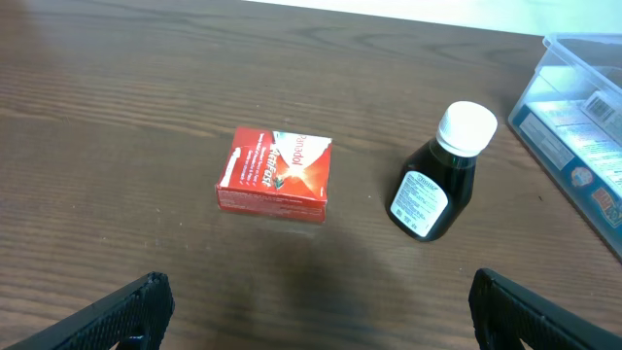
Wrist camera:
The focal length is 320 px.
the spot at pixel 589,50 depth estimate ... 32.2cm
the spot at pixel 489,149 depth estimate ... 33.9cm
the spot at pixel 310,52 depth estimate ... 44.3cm
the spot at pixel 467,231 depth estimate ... 26.5cm
